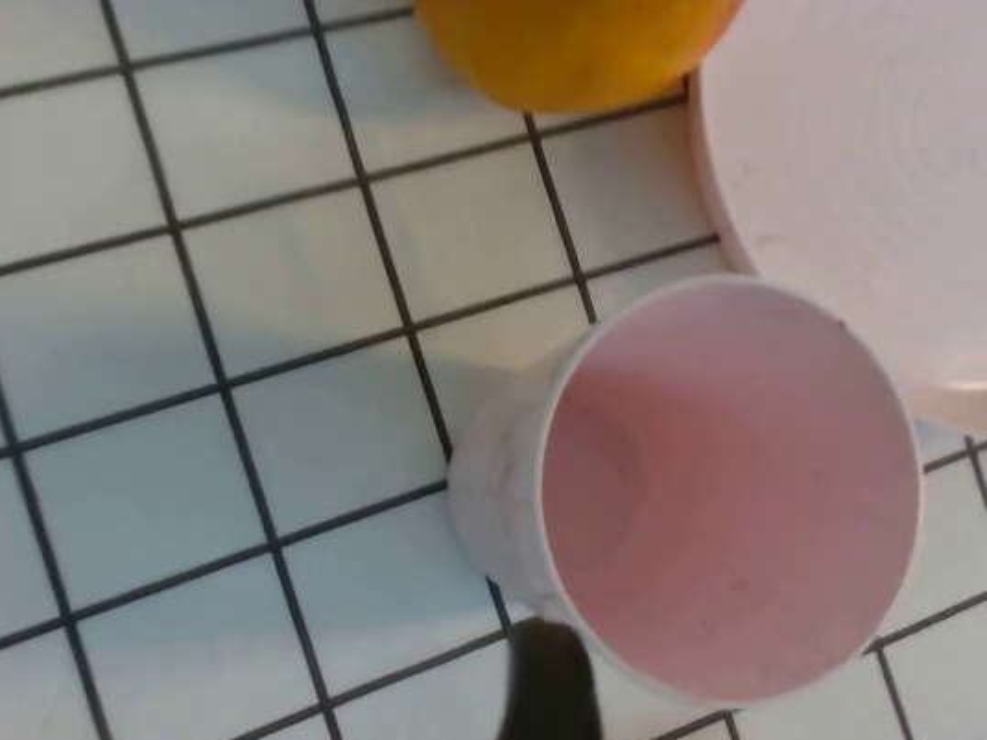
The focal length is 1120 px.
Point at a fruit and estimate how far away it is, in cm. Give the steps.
Location: (547, 39)
Edges: (436, 40), (714, 40)
Size in pixels = 714 - 436 = 278 px
Actual size: about 6.5 cm
Distance from the camera = focal length * actual size / size in pixels = 1120 * 6.5 / 278 = 26.2 cm
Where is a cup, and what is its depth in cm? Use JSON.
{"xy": [694, 488], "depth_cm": 28.3}
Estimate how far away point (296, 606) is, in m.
0.278
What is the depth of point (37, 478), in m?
0.267
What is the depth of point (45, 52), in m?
0.282
